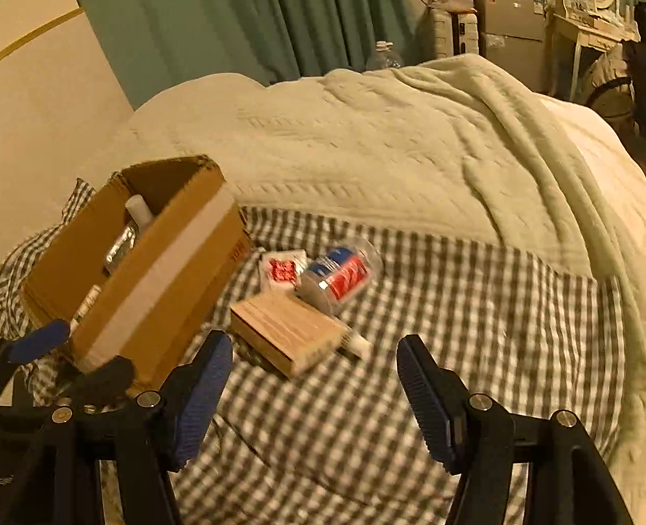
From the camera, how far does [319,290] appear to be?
1.019ft

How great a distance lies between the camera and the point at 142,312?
0.868 ft

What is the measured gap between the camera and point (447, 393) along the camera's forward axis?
3.11 inches

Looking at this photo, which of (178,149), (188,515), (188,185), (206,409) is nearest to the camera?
(206,409)

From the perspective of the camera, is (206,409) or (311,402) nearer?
(206,409)

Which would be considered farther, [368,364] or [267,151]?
[267,151]

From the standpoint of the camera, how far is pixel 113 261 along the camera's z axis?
0.381 m

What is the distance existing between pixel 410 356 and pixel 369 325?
0.233 metres

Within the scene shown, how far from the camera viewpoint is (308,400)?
11.10 inches

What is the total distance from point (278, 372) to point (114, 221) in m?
0.322

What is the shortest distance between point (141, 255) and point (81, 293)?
211mm

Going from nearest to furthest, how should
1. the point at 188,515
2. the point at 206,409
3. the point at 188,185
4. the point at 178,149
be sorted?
the point at 206,409, the point at 188,515, the point at 188,185, the point at 178,149

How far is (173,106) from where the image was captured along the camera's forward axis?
20.10 inches

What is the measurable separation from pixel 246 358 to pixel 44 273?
29.9 cm

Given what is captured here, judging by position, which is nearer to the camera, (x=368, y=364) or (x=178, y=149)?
(x=368, y=364)

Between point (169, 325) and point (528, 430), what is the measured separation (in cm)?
31.8

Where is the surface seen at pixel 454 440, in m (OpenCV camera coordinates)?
(0.033, 0.044, 0.066)

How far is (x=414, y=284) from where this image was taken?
0.342 m

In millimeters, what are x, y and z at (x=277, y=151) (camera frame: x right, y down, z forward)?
(-68, -169, 461)

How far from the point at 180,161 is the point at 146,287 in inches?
6.25

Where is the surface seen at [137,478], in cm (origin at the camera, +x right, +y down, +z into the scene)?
(-3.7, 4.4, 4.5)

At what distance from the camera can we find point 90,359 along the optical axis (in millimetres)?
213

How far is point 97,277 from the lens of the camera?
0.377 metres
